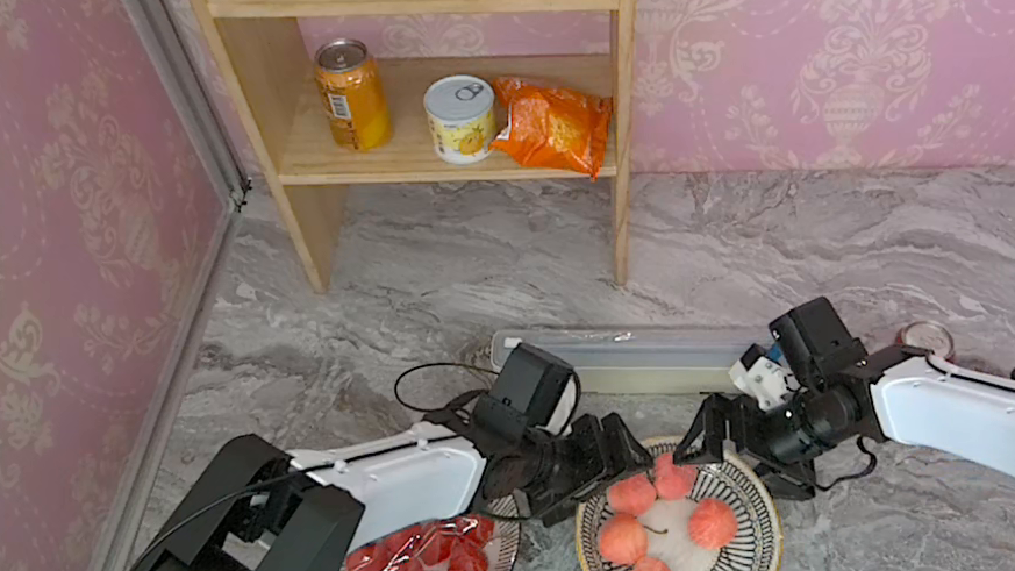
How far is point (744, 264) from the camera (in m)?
1.134
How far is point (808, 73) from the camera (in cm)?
112.0
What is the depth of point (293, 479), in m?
0.515
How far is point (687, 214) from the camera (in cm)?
119.2
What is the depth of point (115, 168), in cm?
98.3
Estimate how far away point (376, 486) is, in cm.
54.4
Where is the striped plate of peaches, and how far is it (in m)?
(680, 547), 0.888 m
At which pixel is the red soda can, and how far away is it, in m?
(921, 333), 0.928 m
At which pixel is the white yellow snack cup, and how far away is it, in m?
(460, 109), 0.923 m
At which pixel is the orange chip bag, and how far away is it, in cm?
(541, 127), 92.2 cm
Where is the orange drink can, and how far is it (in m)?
(352, 84), 0.881 m
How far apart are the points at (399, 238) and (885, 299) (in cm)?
64.2
